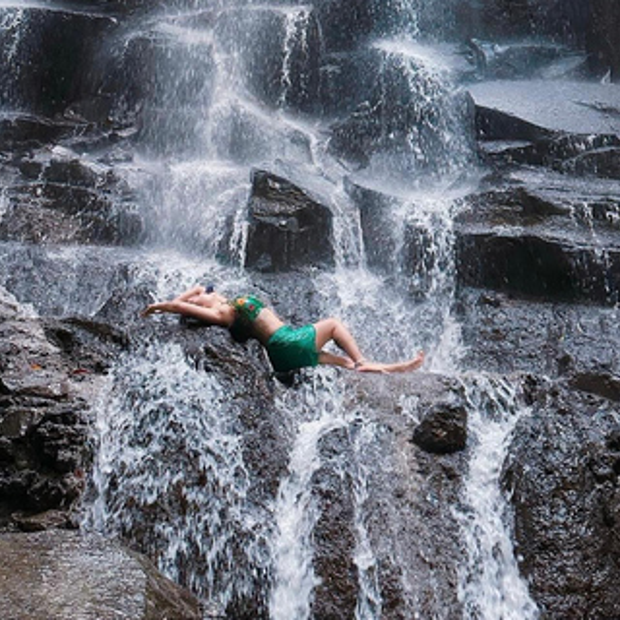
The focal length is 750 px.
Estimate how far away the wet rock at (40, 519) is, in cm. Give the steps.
Edge pixels: (12, 523), (73, 518)
Actual span ≈ 38.8 cm
Span in pixels = sqrt((73 - 12)^2 + (523 - 518)^2) = 61 px
Distance from the camera = focal length * actual span / span in pixels = 750 * 38.8 / 61 = 477.0 cm
